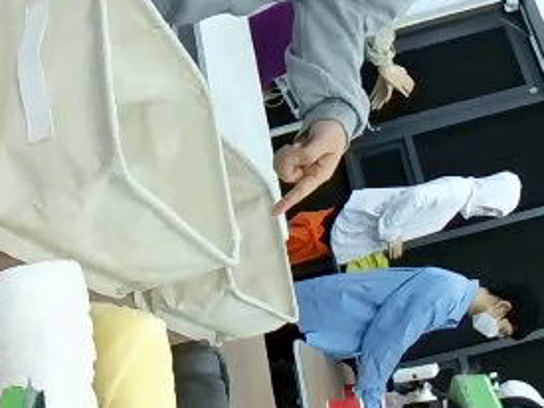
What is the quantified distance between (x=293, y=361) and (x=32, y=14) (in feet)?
6.069

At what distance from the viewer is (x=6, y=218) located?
1.652ft

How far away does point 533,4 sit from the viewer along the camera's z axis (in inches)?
156.00

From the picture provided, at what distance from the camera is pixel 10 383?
0.451m

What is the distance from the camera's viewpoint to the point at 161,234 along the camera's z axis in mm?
574

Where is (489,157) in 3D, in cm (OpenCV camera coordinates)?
(123.2, -26.0, 393.1)

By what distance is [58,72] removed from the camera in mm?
508

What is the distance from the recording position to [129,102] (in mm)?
767

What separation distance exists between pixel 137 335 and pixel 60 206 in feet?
0.541

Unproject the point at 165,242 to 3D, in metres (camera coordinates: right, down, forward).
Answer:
(-0.089, 0.032, 0.594)

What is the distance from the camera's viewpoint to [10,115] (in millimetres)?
509

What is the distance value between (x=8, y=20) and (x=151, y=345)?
30.4 cm

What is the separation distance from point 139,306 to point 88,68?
1.162 feet

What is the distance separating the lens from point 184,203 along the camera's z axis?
2.485ft

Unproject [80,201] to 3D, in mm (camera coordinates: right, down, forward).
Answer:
(-135, -2, 495)

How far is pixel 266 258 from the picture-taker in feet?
3.440

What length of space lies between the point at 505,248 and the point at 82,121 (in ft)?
11.950

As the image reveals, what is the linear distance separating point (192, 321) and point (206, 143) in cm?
22.2
